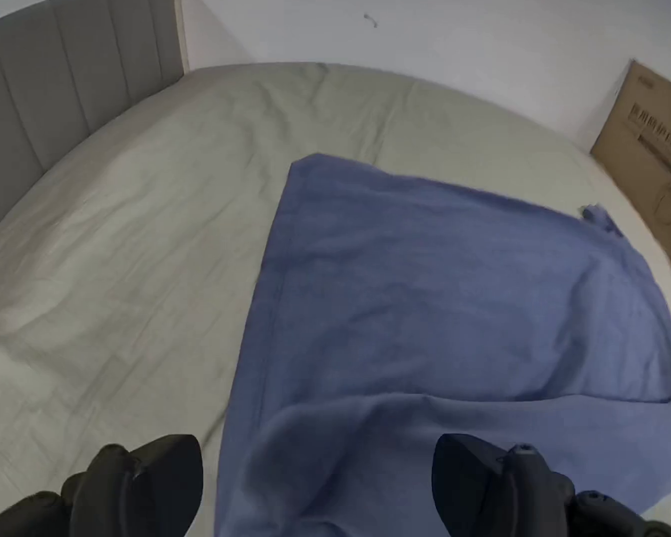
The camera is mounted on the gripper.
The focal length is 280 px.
How far is the point at 238,254 from me, looking through this camera? (in inches)
Answer:
Its depth is about 8.4 inches.
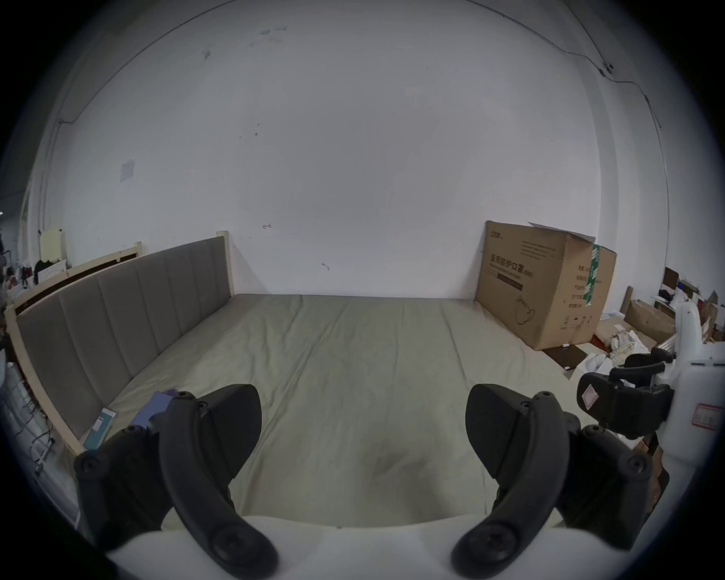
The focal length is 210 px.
How far is the point at 381,136 from me, looking through this camera? (in inches)
Answer:
Its depth is about 36.8 inches.
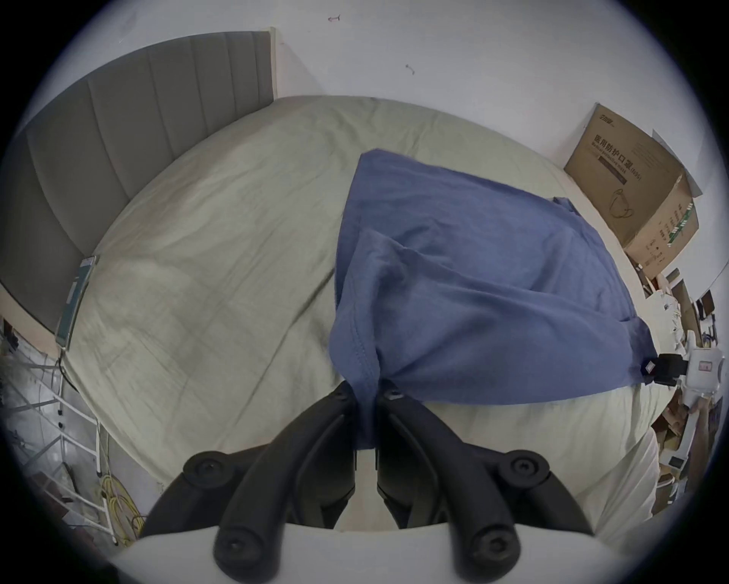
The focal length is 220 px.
How far is the point at 403,137 from me, looking through this camera? (in inches)
Answer:
Its depth is about 15.2 inches.
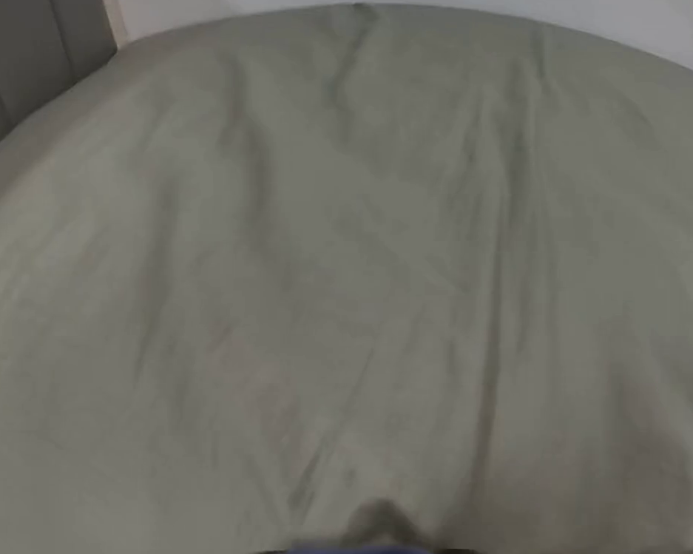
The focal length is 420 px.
How far is the point at 100,528 from me, looking through this camera? (in inches)
Answer:
Its depth is about 3.8 inches.
